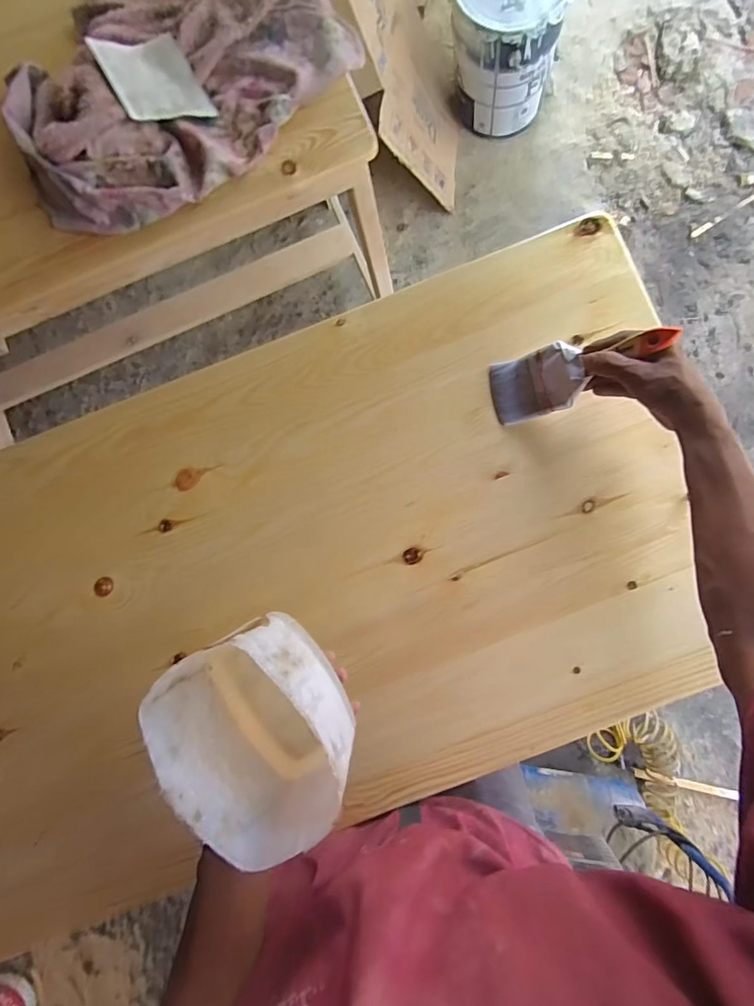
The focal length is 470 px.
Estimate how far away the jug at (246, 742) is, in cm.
36.1
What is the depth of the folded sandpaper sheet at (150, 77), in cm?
63.8
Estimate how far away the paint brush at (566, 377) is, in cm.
52.7
